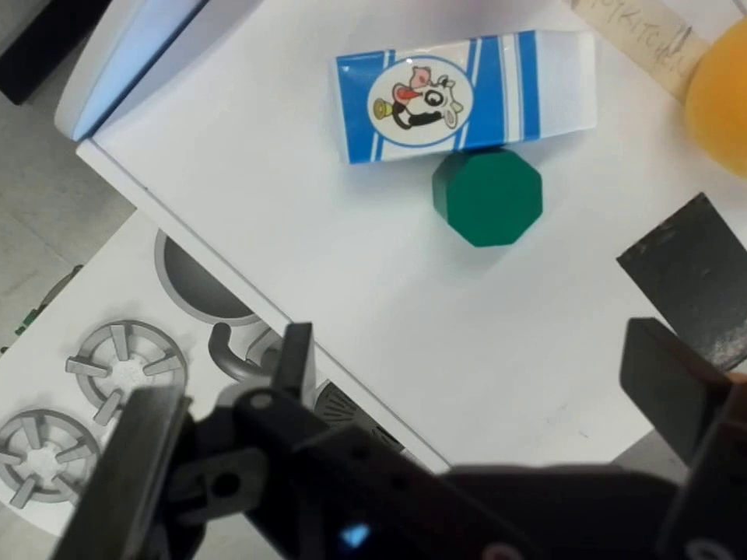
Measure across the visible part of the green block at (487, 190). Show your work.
Real span ≈ 3.8 cm
Edges: (484, 150), (491, 245)
Apparent span = √((491 - 484)² + (245 - 150)²) = 95 px
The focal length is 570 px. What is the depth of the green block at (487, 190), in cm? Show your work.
Depth = focal length × real span / apparent span = 570 × 3.8 / 95 = 22.8 cm
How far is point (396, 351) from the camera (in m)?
0.29
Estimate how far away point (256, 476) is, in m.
0.12
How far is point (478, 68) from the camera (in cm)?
20.9
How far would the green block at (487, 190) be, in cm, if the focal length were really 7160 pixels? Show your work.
Depth = focal length × real span / apparent span = 7160 × 3.8 / 95 = 286.4 cm
